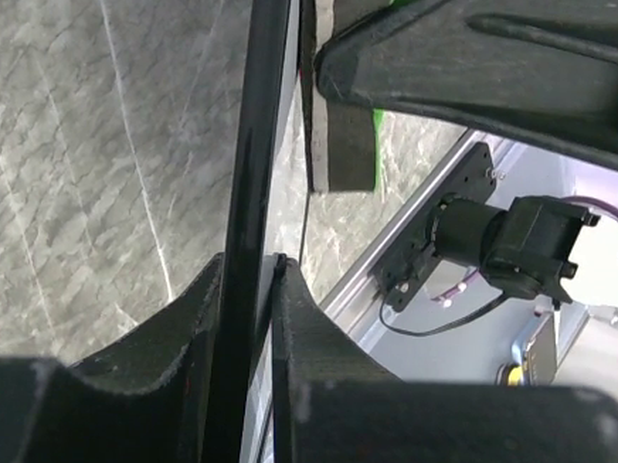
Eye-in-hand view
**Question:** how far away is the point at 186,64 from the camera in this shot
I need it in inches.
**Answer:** 13.3 in

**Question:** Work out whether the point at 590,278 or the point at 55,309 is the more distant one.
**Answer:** the point at 590,278

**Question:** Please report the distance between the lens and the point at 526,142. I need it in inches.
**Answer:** 5.0 in

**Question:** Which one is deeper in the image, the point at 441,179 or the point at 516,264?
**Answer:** the point at 441,179

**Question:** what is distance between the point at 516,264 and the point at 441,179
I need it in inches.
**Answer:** 5.1 in

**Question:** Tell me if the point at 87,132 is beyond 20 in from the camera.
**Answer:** nope

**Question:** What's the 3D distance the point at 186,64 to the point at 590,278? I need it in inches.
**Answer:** 13.6 in

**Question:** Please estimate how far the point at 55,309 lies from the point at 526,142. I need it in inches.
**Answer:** 11.2 in

